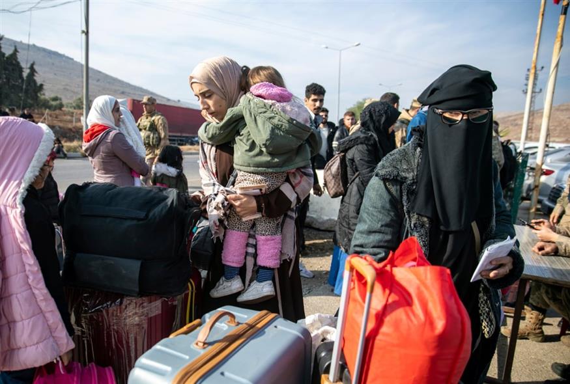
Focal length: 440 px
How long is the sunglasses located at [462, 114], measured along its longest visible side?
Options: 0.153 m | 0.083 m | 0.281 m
0.153 m
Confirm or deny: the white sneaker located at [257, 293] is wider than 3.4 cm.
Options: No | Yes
Yes
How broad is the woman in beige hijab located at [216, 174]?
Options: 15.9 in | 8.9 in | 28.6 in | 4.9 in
15.9 in
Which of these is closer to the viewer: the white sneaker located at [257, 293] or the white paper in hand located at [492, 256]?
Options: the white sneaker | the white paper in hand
the white paper in hand
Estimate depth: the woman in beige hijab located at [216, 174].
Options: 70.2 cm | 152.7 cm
152.7 cm
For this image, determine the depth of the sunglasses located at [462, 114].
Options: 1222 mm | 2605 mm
1222 mm
